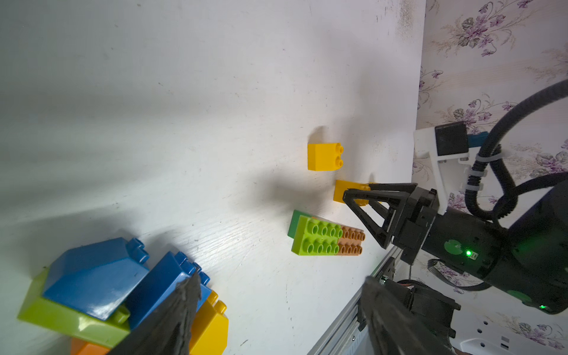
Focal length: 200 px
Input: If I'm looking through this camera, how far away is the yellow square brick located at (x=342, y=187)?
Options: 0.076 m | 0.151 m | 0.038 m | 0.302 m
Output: 0.302 m
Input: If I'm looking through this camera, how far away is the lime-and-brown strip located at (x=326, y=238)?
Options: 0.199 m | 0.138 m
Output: 0.199 m
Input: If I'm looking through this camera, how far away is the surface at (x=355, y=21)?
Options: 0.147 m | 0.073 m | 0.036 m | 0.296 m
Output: 0.296 m
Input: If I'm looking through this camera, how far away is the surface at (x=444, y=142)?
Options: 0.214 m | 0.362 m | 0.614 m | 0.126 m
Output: 0.214 m
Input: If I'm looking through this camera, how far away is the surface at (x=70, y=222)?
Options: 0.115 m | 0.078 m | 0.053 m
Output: 0.115 m
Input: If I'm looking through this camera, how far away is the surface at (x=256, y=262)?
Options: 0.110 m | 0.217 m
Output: 0.217 m
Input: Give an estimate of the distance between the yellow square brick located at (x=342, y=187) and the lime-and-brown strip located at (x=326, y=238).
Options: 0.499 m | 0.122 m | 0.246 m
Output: 0.122 m
